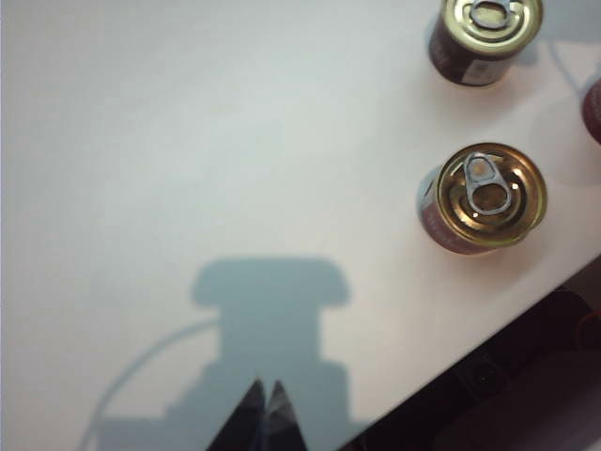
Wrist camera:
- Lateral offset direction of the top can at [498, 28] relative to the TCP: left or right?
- Right, that's it.
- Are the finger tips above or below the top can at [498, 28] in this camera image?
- The finger tips appear below the top can at [498, 28] in the camera image.
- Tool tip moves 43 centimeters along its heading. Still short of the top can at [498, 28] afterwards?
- no
